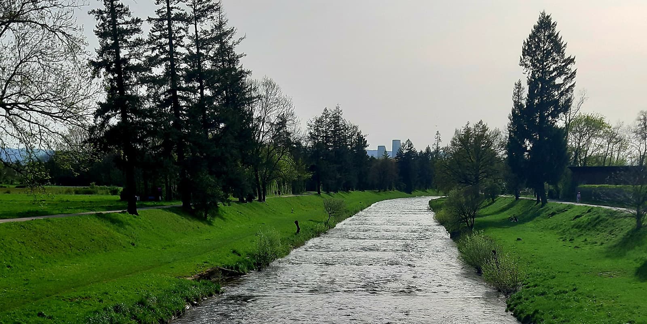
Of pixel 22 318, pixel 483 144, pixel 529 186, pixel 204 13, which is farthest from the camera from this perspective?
pixel 483 144

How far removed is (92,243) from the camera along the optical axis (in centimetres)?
2730

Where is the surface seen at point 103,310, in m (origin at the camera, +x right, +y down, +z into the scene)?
(-7.55, 5.08, 17.00)

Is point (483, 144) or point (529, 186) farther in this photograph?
point (483, 144)

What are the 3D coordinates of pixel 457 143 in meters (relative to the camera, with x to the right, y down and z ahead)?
(19.96, -2.67, 73.56)

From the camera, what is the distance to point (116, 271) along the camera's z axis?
22781mm

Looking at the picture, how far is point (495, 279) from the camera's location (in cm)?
2480

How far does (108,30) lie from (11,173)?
18.2 meters

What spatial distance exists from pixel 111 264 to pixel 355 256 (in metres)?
17.1

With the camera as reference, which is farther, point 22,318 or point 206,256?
point 206,256

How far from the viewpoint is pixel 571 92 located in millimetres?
56344

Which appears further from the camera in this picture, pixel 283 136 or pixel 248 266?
pixel 283 136

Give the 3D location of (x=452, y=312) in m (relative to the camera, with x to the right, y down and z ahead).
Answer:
(5.40, 6.29, 20.80)

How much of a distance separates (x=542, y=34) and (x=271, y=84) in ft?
110

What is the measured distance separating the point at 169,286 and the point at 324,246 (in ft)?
67.6

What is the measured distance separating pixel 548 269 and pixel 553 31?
4006cm

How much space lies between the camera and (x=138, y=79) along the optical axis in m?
34.2

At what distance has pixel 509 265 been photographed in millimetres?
24641

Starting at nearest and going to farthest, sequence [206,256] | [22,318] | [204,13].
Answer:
[22,318], [206,256], [204,13]

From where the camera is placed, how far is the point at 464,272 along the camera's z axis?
1168 inches

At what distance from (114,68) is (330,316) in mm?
23696

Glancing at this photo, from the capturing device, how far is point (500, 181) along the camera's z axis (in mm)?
70125

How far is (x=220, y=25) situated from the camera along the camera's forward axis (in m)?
55.2
